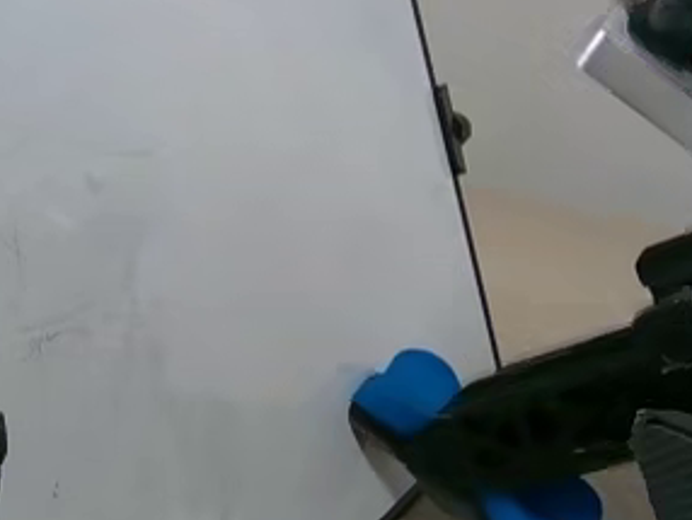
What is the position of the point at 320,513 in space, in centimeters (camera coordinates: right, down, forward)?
(-0.6, 6.2, 22.9)

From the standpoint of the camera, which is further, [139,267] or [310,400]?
[310,400]

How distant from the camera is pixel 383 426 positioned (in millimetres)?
247

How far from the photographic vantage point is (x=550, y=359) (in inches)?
8.82

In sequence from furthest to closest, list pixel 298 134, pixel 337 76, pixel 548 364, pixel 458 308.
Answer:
pixel 458 308, pixel 337 76, pixel 298 134, pixel 548 364

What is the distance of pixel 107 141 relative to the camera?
187 millimetres

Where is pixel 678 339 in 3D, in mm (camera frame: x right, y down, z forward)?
(63, 16, 190)

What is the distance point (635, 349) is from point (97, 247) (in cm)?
10.9

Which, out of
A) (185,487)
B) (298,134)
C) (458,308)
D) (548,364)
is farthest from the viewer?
(458,308)

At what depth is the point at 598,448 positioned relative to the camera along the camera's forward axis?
0.706 ft

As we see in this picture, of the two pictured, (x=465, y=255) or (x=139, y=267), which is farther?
(x=465, y=255)

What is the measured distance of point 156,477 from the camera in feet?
0.59

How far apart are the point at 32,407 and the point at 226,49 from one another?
11.2 centimetres

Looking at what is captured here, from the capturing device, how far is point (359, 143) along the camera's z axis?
0.953 ft

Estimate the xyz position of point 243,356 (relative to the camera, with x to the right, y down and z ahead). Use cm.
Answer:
(-2.3, 2.2, 21.3)

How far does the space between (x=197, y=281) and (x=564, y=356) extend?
0.275 feet

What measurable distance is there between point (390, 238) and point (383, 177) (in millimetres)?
20

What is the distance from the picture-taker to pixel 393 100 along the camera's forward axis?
32.1 cm

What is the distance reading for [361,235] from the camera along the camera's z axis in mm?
279

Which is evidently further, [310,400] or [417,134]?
[417,134]

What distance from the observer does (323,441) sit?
9.30 inches

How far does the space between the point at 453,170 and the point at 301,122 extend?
0.11 metres

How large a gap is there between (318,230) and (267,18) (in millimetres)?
57
